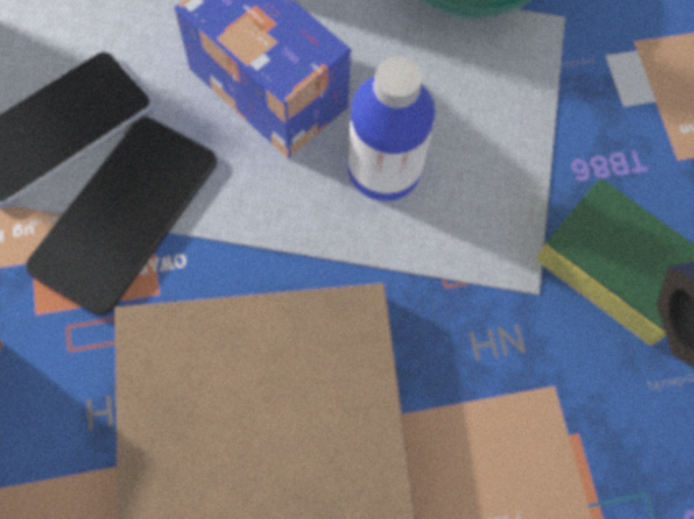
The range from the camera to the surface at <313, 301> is 570 millimeters.
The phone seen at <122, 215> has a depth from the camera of 610 millimeters.
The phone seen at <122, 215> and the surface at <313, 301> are 161 millimeters apart.
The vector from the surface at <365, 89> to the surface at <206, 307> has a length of 185 millimeters.
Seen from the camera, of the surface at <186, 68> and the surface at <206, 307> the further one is the surface at <186, 68>.
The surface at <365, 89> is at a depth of 554 millimeters.
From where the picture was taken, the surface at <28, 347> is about 580 millimeters away.
